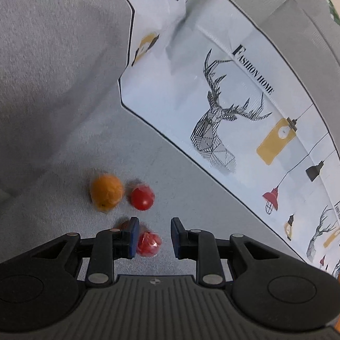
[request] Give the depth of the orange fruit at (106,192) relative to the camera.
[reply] Estimated at 194mm.
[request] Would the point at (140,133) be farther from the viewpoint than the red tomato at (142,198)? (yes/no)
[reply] Yes
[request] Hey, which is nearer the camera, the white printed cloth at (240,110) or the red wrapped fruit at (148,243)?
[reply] Closer: the red wrapped fruit
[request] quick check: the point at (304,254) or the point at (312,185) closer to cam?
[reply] The point at (312,185), it seems.
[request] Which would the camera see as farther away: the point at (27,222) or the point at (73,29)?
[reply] It would be the point at (27,222).
